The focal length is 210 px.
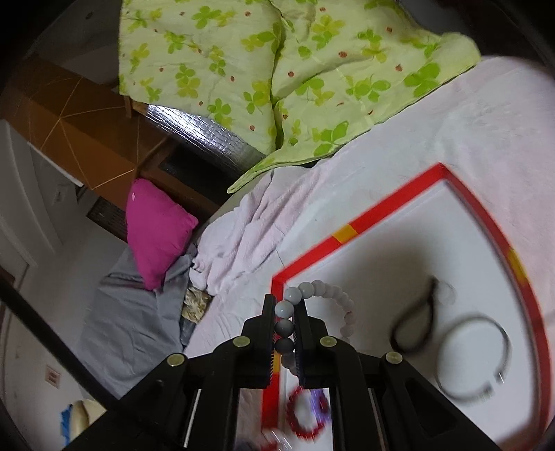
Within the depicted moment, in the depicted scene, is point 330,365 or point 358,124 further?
point 358,124

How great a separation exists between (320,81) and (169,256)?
29.58 inches

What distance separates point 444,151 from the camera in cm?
18.5

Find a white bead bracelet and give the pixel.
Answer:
(323,292)

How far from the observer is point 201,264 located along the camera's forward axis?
1.989 ft

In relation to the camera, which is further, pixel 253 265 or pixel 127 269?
pixel 127 269

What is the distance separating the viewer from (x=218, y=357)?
0.070 m

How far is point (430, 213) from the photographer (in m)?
0.171

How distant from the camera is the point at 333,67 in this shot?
1.274ft

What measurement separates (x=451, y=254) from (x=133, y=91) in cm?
106.7

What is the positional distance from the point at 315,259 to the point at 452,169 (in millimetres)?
206

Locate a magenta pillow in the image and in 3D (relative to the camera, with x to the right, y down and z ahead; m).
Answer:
[156,229], at (-0.450, -0.054, 0.674)

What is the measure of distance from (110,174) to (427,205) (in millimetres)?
1106

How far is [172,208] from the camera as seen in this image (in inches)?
26.86

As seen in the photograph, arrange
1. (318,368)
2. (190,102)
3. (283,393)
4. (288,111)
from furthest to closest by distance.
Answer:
(190,102) > (288,111) > (283,393) > (318,368)

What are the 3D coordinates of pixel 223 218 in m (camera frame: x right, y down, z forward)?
(-0.161, -0.073, 0.578)

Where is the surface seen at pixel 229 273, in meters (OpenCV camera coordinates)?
(-0.131, 0.074, 0.527)

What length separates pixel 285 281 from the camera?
306 mm

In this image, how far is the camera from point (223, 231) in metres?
0.540
